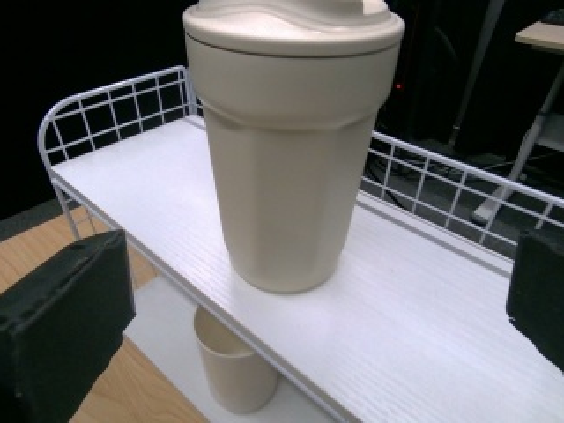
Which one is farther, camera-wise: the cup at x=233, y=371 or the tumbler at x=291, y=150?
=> cup
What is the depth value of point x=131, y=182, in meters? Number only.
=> 0.303
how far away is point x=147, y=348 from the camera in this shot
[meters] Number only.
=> 0.398
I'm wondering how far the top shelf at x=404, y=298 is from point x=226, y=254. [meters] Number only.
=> 0.110
